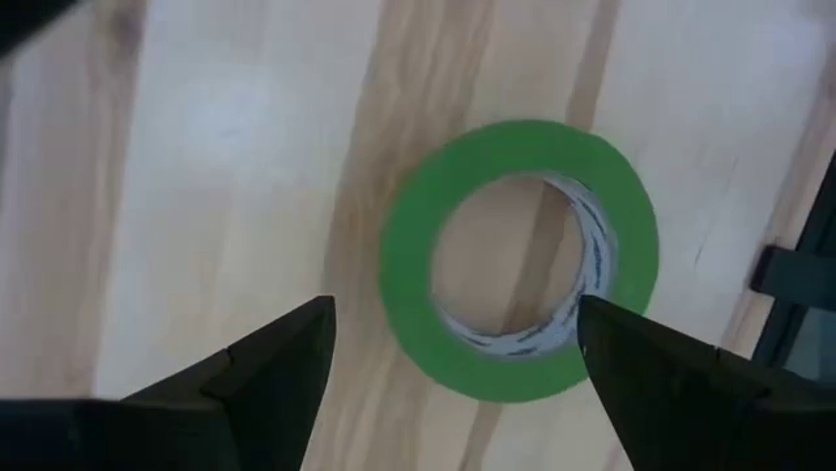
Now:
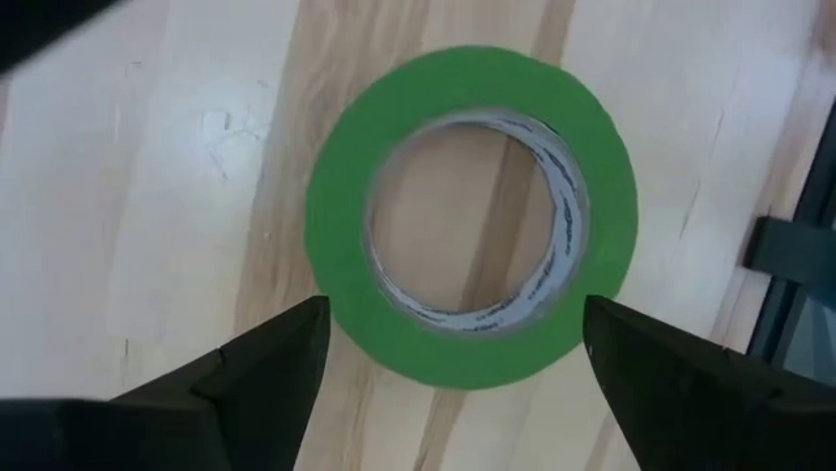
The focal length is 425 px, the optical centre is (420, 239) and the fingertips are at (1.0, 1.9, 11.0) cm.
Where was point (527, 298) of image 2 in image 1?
[560, 324]
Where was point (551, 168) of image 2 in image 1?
[584, 212]
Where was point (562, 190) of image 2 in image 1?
[592, 231]
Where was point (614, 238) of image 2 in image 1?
[638, 273]
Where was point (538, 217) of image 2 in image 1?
[570, 251]
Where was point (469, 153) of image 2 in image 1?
[511, 199]
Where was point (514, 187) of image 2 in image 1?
[549, 227]
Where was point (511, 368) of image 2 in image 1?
[546, 385]
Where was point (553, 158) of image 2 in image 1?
[585, 203]
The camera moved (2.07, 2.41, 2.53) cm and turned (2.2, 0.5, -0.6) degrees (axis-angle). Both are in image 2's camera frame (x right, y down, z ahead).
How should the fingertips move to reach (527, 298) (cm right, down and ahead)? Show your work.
Match in image 1: (560, 324)
Lens distortion: small
With the camera's turn undone = (560, 324) rotated by (-2.2, -0.5, 0.6) degrees = (556, 342)
Parallax in y = 342 - 298 = 44 px
Pixels from centre = 342 - 239 = 103 px
Depth = (focal length * move down - pixels from centre * move ahead) / parallax = (425 * 2.41 - 103 * 2.53) / 44 = (1024.25 - 260.59) / 44 = 763.66 / 44 = 17.4 cm
Right of the camera = (x - centre x) * depth / focal length = (527 - 420) * 17.4 / 425 = 4.4 cm
Down from the camera = (y - centre y) * depth / focal length = (298 - 239) * 17.4 / 425 = 2.4 cm
From the fingertips = (right, down, depth) - fingertips = (4.4, 2.4, 17.4) - (1.0, 1.9, 11.0) = (3.4, 0.5, 6.4) cm
Would closing now pinch that exact spot? no
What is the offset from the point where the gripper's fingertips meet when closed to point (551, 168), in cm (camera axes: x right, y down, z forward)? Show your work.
Match in image 1: (584, 212)
Lens distortion: small
With the camera's turn undone = (584, 212) rotated by (-2.2, -0.5, 0.6) degrees = (580, 230)
Parallax in y = 230 - 168 = 62 px
Pixels from centre = 230 - 239 = -9 px
Depth = (focal length * move down - pixels from centre * move ahead) / parallax = (425 * 2.41 - (-9) * 2.53) / 62 = (1024.25 - (-22.77)) / 62 = 1047.02 / 62 = 16.9 cm
Right of the camera = (x - centre x) * depth / focal length = (551 - 420) * 16.9 / 425 = 5.2 cm
Down from the camera = (y - centre y) * depth / focal length = (168 - 239) * 16.9 / 425 = -2.8 cm
From the fingertips = (right, down, depth) - fingertips = (5.2, -2.8, 16.9) - (1.0, 1.9, 11.0) = (4.2, -4.7, 5.9) cm
Would closing now pinch that exact spot? no
